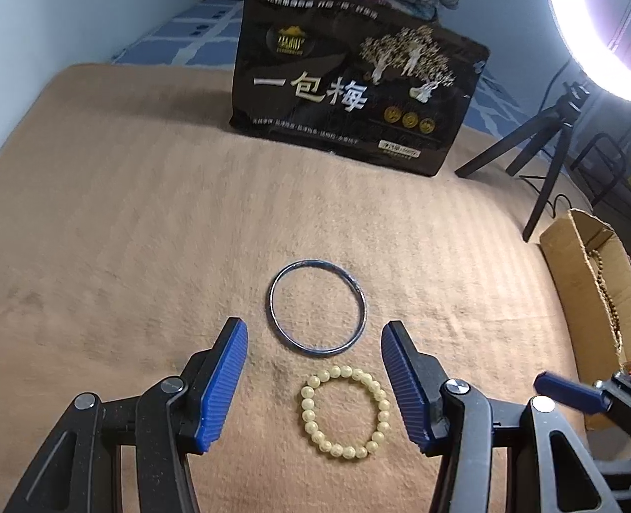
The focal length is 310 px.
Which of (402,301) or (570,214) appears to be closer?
(402,301)

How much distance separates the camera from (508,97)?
72.8 centimetres

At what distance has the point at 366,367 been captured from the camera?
0.195 meters

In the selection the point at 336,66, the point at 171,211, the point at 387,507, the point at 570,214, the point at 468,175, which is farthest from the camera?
the point at 468,175

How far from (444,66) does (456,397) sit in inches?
11.46

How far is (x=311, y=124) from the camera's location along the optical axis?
289 millimetres

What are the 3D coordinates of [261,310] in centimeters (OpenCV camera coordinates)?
(-3.6, 3.5, 20.0)

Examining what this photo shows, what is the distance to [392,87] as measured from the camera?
260 millimetres

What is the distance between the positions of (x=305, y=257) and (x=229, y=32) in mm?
549

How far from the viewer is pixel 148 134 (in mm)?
261

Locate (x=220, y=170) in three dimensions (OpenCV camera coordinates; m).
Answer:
(-0.084, -0.075, 0.256)

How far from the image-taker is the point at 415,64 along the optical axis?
241mm

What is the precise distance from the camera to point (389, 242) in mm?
258

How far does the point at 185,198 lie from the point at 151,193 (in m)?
0.031

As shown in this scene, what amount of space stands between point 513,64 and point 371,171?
1683mm

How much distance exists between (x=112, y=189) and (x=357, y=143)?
0.238 meters

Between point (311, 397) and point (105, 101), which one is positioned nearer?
point (311, 397)

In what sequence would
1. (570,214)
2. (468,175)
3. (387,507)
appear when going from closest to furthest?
(387,507) < (570,214) < (468,175)

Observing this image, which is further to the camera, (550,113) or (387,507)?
(550,113)

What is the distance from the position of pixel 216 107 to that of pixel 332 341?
10.83 inches

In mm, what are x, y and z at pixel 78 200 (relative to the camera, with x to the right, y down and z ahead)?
(-200, -46, 202)

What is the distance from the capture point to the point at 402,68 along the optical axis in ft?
0.805

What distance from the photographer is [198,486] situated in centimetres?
13.0
